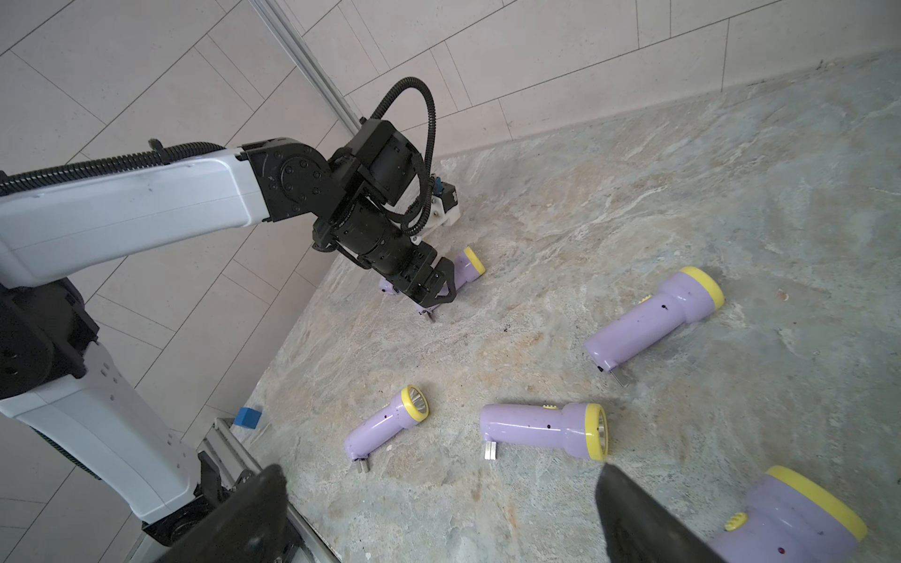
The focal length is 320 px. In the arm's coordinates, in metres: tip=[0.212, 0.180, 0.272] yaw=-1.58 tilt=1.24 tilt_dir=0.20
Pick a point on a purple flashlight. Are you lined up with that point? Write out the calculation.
Purple flashlight: pixel (690, 298)
Spot straight below the gripper: (600, 552)
Error right in the picture: about 0.139 m
Error up in the picture: about 0.169 m
Picture right, in the arm's axes = (cos(yaw), sin(yaw)) = (cos(-1.58), sin(-1.58)) = (-0.009, -1.000)
Picture up, in the arm's axes = (-sin(yaw), cos(yaw)) = (1.000, -0.009)
Move = error right * picture right + error up * picture up = 0.139 * (-0.009, -1.000) + 0.169 * (1.000, -0.009) = (0.168, -0.141) m
New position = tip + move = (0.212, 0.180) + (0.168, -0.141) = (0.380, 0.039) m
Length of the move = sqrt(0.168^2 + (-0.141)^2) = 0.219 m
Lined up (within 0.02 m)? 0.219 >= 0.02, so no
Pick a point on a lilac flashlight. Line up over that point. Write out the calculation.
Lilac flashlight: pixel (405, 411)
Spot straight below the gripper: (600, 552)
Error right in the picture: about -0.184 m
Error up in the picture: about 0.137 m
Picture right, in the arm's axes = (cos(yaw), sin(yaw)) = (cos(-1.58), sin(-1.58)) = (-0.009, -1.000)
Picture up, in the arm's axes = (-sin(yaw), cos(yaw)) = (1.000, -0.009)
Move = error right * picture right + error up * picture up = -0.184 * (-0.009, -1.000) + 0.137 * (1.000, -0.009) = (0.139, 0.183) m
New position = tip + move = (0.212, 0.180) + (0.139, 0.183) = (0.351, 0.363) m
Length of the move = sqrt(0.139^2 + 0.183^2) = 0.230 m
Lined up before moving (within 0.02 m)? 0.230 >= 0.02, so no
